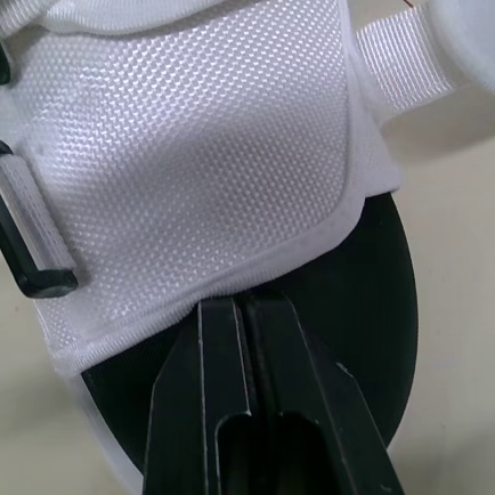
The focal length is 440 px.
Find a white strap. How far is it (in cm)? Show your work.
Pixel: (413, 72)
Opposite edges: (388, 17), (429, 100)
Size in the image = sqrt((429 - 388)^2 + (100 - 17)^2) = 93 px
Physical size: about 2.4 cm
Depth = focal length * physical size / size in the image = 440 * 2.4 / 93 = 11.4 cm
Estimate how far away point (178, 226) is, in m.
0.093
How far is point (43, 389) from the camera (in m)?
0.122
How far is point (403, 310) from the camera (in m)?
0.103
